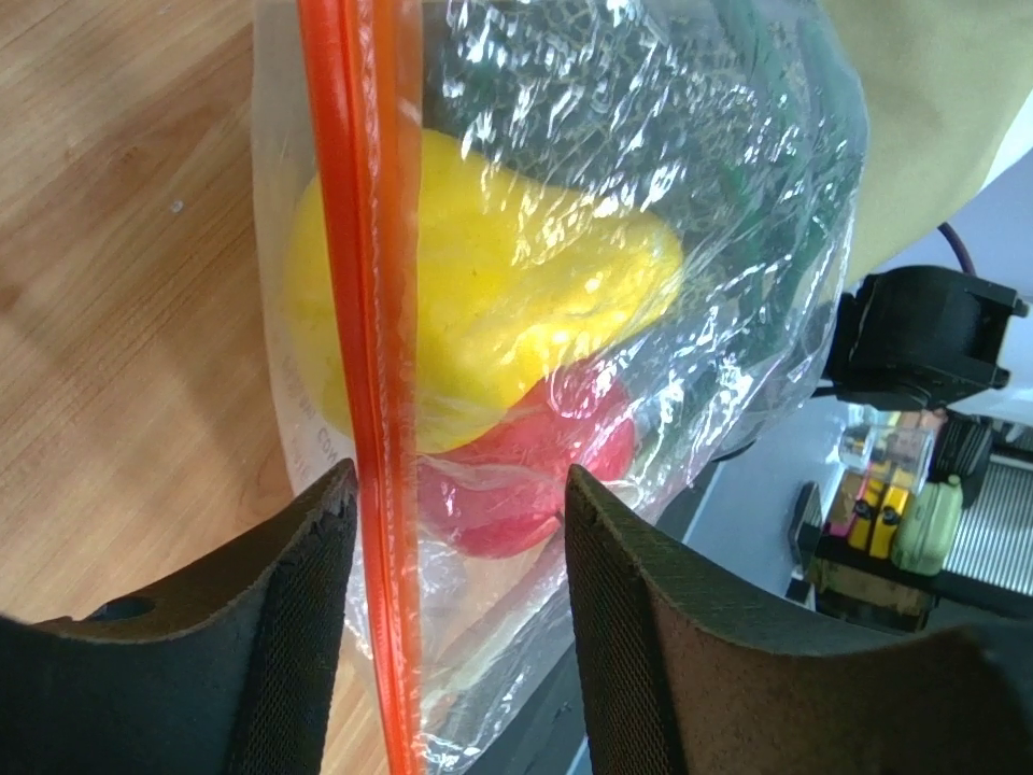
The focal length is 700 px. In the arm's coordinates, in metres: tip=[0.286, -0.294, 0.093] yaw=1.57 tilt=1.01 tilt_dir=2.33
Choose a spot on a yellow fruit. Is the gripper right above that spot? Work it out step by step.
Yellow fruit: pixel (547, 265)
Spot straight below the gripper: (242, 410)
Error right in the picture ≈ 0.019 m
Error up in the picture ≈ 0.046 m
Picture right, in the arm's axes = (cos(yaw), sin(yaw)) = (cos(1.57), sin(1.57)) = (0.001, 1.000)
Picture up, in the arm's axes = (-sin(yaw), cos(yaw)) = (-1.000, 0.001)
Move = error right × picture right + error up × picture up = 0.019 × (0.001, 1.000) + 0.046 × (-1.000, 0.001) = (-0.046, 0.019) m
Target = tip + move = (0.286, -0.294) + (-0.046, 0.019) = (0.240, -0.275) m
Length of the move = √((-0.046)² + 0.019²) = 0.050 m
Lined up (within 0.02 m)? 0.050 ≥ 0.02, so no
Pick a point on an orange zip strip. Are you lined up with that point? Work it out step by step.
Orange zip strip: pixel (365, 127)
Spot straight below the gripper: (242, 410)
Error right in the picture ≈ -0.031 m, ignoring height (the point only appears right of the landing spot because of the viewpoint)
Error up in the picture ≈ 0.069 m
Picture right, in the arm's axes = (cos(yaw), sin(yaw)) = (cos(1.57), sin(1.57)) = (0.001, 1.000)
Picture up, in the arm's axes = (-sin(yaw), cos(yaw)) = (-1.000, 0.001)
Move = error right × picture right + error up × picture up = -0.031 × (0.001, 1.000) + 0.069 × (-1.000, 0.001) = (-0.069, -0.031) m
Target = tip + move = (0.286, -0.294) + (-0.069, -0.031) = (0.217, -0.325) m
Length of the move = √((-0.069)² + (-0.031)²) = 0.076 m
Lined up (within 0.02 m)? 0.076 ≥ 0.02, so no
